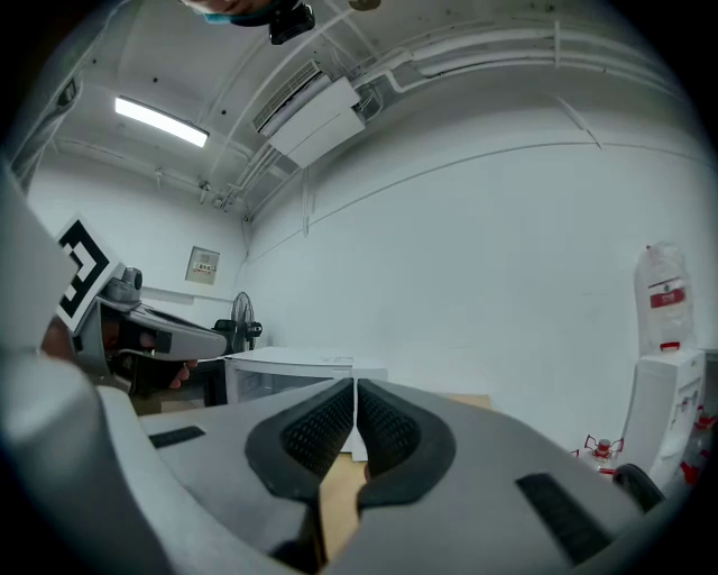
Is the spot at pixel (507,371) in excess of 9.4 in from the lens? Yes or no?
Yes.
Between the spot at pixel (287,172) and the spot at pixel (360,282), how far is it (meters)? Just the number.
2.084
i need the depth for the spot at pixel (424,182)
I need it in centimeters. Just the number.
100.2
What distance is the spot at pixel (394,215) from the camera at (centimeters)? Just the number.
109.9
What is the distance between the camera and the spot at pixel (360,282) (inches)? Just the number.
45.4
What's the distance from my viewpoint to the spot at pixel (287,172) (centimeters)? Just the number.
198.4
